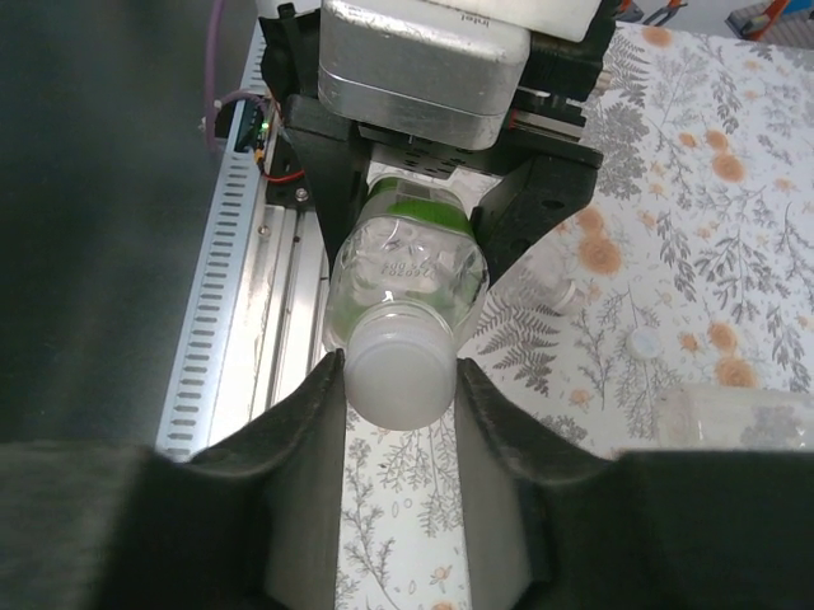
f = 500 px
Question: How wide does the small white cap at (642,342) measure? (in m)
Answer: ~0.03 m.

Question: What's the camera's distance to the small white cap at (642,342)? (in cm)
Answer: ~46 cm.

